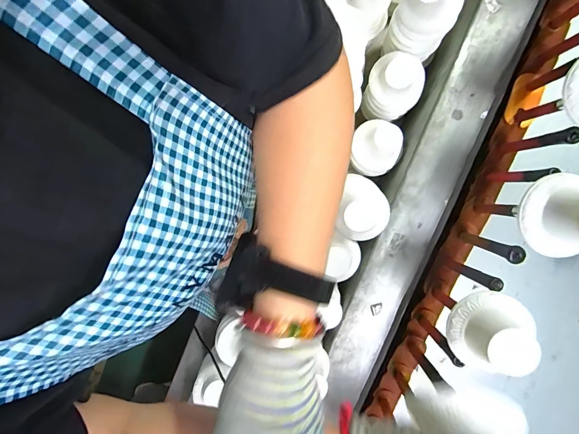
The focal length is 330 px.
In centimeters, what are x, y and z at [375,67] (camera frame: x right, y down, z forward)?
(15.6, -27.1, 60.2)

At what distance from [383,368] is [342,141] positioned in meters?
0.483

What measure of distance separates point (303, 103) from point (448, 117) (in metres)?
0.418

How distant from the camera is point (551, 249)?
384 mm

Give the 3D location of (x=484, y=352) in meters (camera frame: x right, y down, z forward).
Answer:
(0.216, 0.150, 0.367)

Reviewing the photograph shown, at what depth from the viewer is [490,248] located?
0.473m

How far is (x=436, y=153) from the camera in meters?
0.574

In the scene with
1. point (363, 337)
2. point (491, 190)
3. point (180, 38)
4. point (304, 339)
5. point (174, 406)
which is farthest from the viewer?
point (363, 337)

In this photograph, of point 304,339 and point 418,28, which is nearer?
point 304,339

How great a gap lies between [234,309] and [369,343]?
0.403 metres

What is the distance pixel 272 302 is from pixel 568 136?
428 millimetres

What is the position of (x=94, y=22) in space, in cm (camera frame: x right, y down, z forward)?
(-8.7, -8.7, 14.8)

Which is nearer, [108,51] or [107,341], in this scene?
[108,51]

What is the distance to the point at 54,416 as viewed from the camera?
26.2 cm

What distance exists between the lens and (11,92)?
14.0 cm

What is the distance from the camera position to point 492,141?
561 mm

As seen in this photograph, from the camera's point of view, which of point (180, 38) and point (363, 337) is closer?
point (180, 38)

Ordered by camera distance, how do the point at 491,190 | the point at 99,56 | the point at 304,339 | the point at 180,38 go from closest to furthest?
the point at 99,56 < the point at 180,38 < the point at 304,339 < the point at 491,190

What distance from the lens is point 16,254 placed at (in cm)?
17.0

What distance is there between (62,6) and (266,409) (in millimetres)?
243

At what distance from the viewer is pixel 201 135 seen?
0.730 feet

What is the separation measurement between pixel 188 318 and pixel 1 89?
0.964m

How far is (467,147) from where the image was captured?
574 mm
